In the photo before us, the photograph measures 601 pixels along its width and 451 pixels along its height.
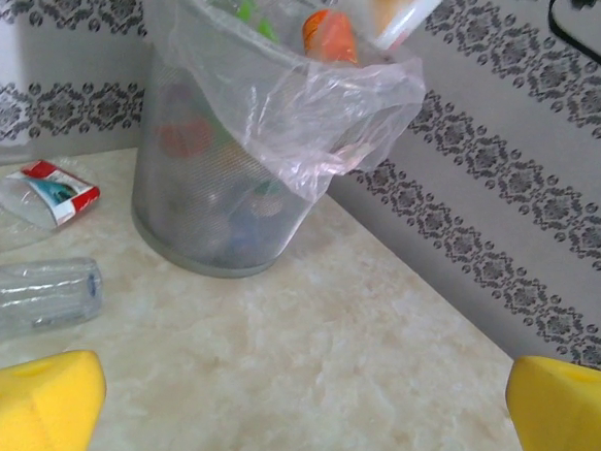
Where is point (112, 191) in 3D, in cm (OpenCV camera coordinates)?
(-24.2, -4.4, 52.3)

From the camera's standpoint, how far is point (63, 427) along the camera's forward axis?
0.262 ft

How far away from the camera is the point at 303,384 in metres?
0.43

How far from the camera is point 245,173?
388mm

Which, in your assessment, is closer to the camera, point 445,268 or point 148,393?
point 148,393

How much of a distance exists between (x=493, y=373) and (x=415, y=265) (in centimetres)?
21.3

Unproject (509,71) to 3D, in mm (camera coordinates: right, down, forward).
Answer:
(288, -211, 551)

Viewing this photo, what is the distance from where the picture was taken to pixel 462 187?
0.63 metres

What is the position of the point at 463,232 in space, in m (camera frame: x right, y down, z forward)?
(0.263, 0.012, 0.652)

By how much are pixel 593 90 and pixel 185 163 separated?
50.2 centimetres

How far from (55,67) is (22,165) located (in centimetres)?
12.8

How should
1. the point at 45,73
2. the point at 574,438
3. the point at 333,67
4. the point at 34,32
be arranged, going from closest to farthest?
the point at 574,438
the point at 333,67
the point at 34,32
the point at 45,73

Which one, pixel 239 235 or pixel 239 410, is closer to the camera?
pixel 239 410

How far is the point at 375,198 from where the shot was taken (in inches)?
28.85

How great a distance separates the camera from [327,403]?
426 mm

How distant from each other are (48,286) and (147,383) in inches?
4.73

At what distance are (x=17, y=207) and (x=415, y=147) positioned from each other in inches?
21.72

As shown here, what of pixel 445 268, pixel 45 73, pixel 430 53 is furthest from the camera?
pixel 445 268

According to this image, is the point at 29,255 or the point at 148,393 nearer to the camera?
the point at 148,393

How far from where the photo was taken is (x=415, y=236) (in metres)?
0.70

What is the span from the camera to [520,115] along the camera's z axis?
1.831 ft

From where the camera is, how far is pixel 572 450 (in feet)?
0.24

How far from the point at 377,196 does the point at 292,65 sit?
1.508ft
